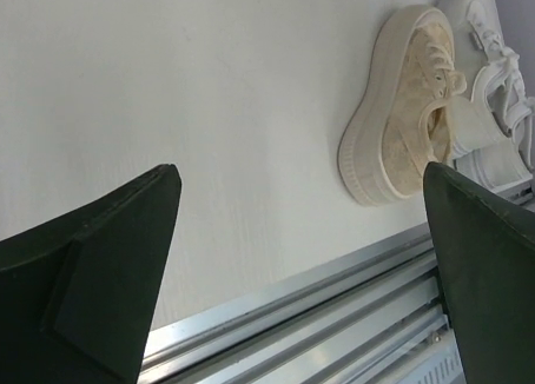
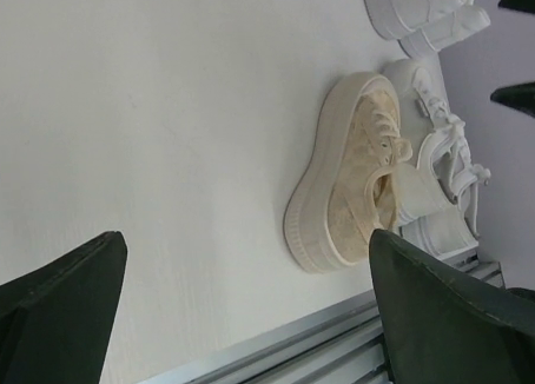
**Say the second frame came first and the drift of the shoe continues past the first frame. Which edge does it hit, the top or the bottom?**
the top

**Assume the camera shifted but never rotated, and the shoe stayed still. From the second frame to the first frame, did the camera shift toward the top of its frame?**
no

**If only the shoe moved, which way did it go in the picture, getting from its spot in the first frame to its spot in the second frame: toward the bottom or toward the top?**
toward the bottom

